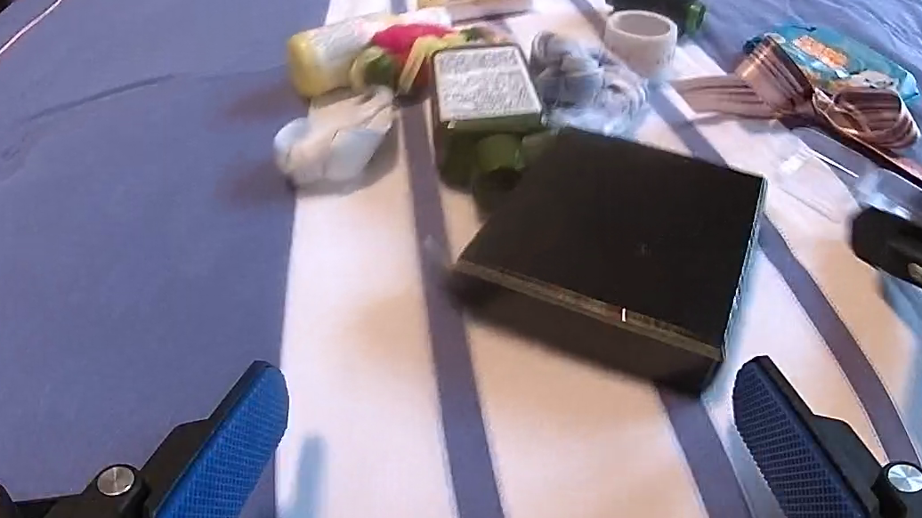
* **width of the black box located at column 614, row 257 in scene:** 6.8 centimetres
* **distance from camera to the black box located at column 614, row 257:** 13.6 centimetres
